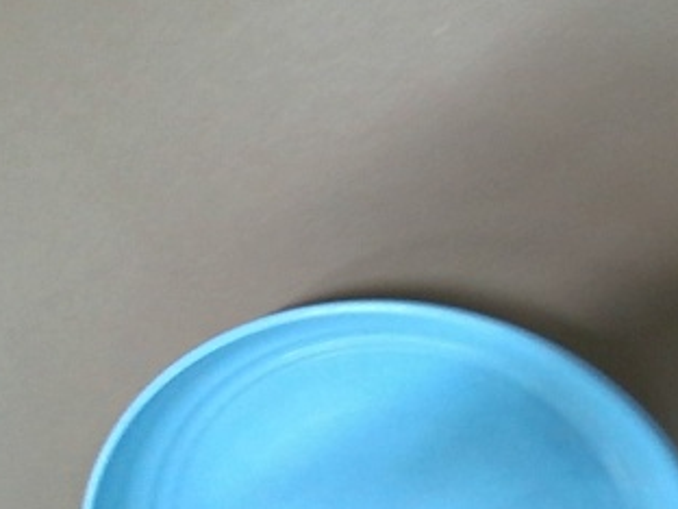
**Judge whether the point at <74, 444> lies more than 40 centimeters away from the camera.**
nope

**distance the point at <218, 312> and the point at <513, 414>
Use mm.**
Straight line: 95 millimeters.

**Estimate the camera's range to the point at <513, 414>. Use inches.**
The camera is 9.5 inches from the point at <513, 414>.

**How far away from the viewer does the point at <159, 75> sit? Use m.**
Roughly 0.249 meters.

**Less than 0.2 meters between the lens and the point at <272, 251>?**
nope

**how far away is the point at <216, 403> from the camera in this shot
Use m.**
The camera is 0.257 meters from the point at <216, 403>.

